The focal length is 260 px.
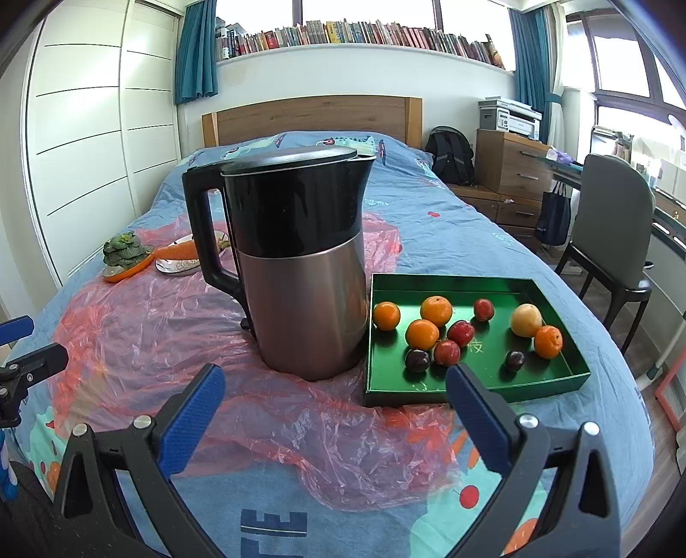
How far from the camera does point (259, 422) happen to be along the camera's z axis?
8.96 inches

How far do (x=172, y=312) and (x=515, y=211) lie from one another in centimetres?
191.6

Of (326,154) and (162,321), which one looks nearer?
(326,154)

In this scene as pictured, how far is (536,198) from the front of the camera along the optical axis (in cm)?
136.9

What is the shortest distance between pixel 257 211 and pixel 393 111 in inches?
68.73

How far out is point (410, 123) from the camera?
4.867ft

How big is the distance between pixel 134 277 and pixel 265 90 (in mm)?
1658

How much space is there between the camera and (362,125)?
4.996 feet

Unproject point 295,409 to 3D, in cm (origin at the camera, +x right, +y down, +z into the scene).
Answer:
(-3.9, 12.1, 24.1)

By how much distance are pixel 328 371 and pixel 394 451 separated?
12.1 centimetres

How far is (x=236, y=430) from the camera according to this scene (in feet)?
0.727

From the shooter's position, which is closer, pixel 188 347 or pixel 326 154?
pixel 326 154

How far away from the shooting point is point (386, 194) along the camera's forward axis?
95.1 centimetres

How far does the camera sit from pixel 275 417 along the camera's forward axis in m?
0.232

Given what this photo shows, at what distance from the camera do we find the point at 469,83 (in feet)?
4.263

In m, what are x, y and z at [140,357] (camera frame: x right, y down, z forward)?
(-0.290, 0.103, 0.307)

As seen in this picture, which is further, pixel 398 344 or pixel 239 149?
pixel 239 149

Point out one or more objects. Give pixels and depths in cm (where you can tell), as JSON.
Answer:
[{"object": "green tray", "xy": [562, 367]}, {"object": "kettle", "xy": [300, 266], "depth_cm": 22.1}]
